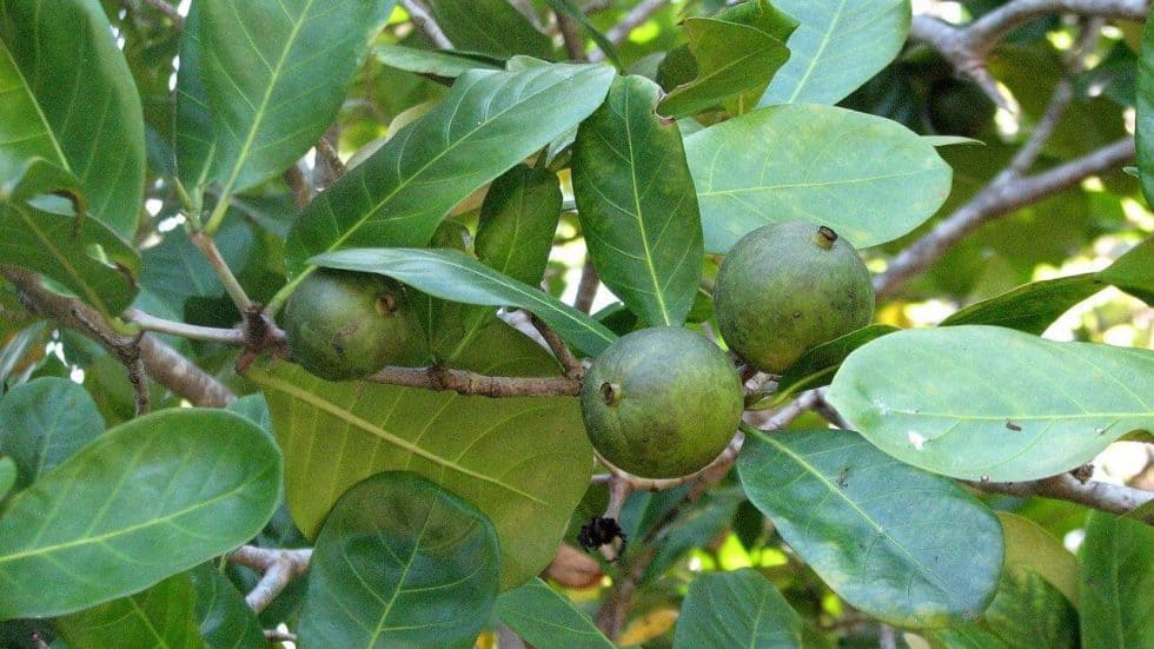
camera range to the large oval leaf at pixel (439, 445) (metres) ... 0.75
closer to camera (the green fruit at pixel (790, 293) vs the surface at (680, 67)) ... green fruit at pixel (790, 293)
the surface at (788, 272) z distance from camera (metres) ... 0.65
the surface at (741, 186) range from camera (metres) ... 0.74
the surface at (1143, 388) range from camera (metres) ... 0.63
